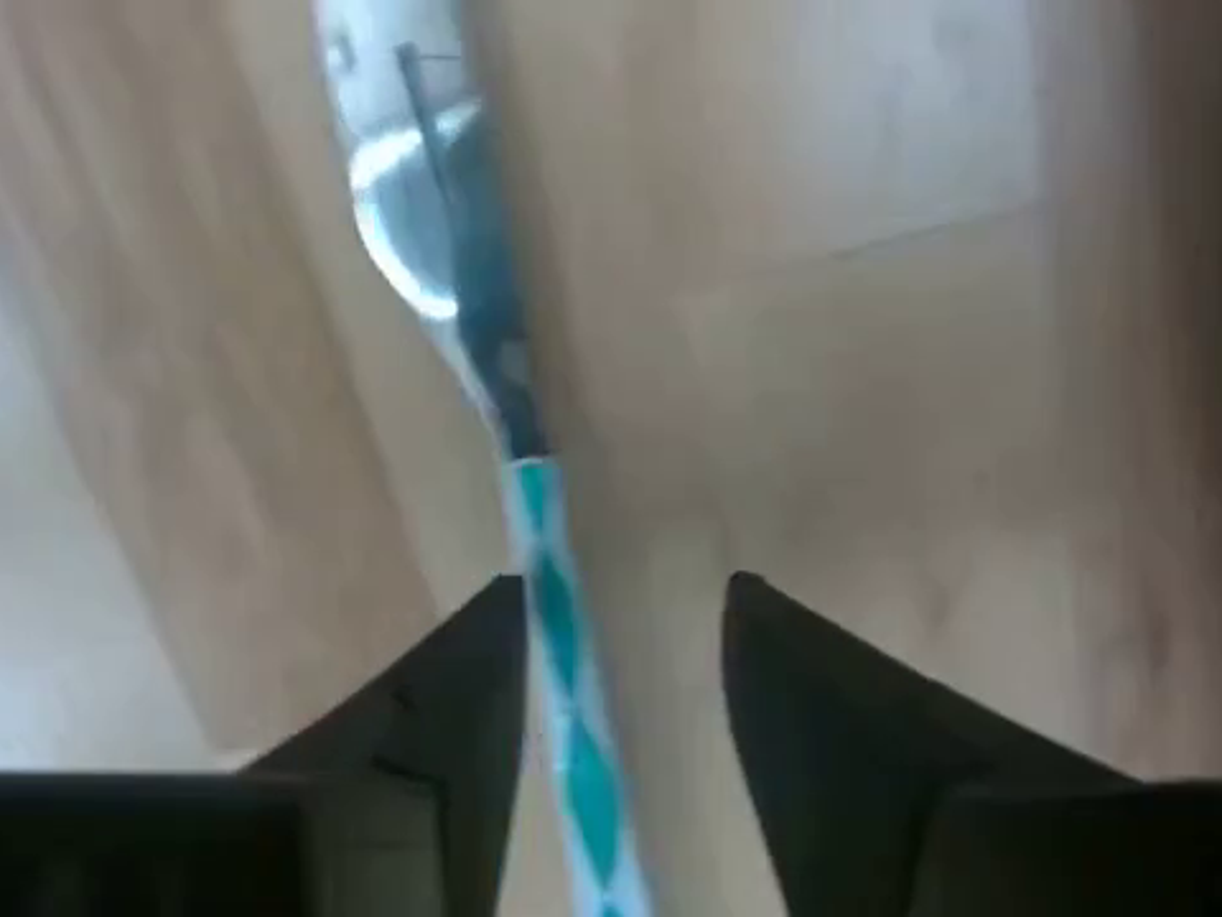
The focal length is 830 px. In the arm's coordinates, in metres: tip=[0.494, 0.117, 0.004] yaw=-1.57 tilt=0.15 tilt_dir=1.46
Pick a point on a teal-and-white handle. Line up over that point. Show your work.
Teal-and-white handle: pixel (548, 574)
Where the gripper would land: (628, 571)
Gap right in the picture ~ -0.011 m
Gap up in the picture ~ -0.001 m
Picture right, in the arm's axes = (cos(yaw), sin(yaw)) = (cos(-1.57), sin(-1.57)) = (0.001, -1.000)
Picture up, in the arm's axes = (-sin(yaw), cos(yaw)) = (1.000, 0.001)
Move = gap right * picture right + gap up * picture up = -0.011 * (0.001, -1.000) + (-0.001) * (1.000, 0.001) = (-0.001, 0.011) m
Goal = tip + move = (0.494, 0.117) + (-0.001, 0.011) = (0.493, 0.128) m
Distance to move = sqrt((-0.001)**2 + 0.011**2) = 0.011 m
Already lined up (within 0.02 m)? 0.011 < 0.02, so yes
